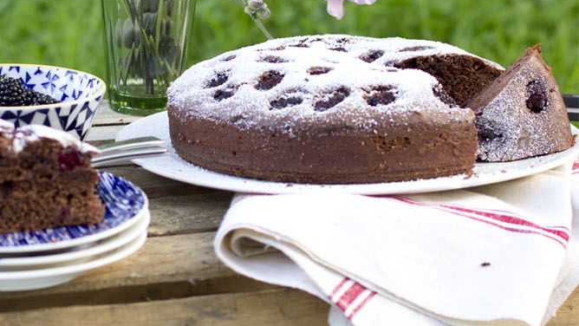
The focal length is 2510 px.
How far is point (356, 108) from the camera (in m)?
1.769
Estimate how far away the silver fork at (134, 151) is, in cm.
185.0
